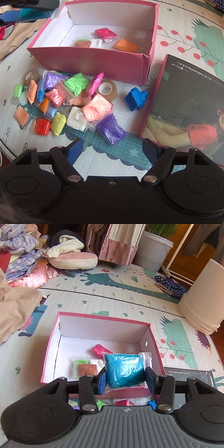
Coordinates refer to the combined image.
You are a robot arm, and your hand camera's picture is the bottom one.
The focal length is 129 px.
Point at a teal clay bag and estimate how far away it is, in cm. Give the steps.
Pixel: (124, 370)
Endpoints: (105, 371), (144, 370)
Span in pixels = √((144 − 105)² + (371 − 370)²) = 39 px
Actual span ≈ 4.1 cm
Depth = focal length × actual span / span in pixels = 129 × 4.1 / 39 = 13.6 cm
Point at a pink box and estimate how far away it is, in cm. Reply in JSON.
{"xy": [49, 344], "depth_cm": 25.9}
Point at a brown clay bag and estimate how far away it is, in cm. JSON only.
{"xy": [87, 369], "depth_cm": 32.0}
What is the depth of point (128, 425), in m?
0.05
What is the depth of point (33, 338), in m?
0.35
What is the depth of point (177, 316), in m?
0.70
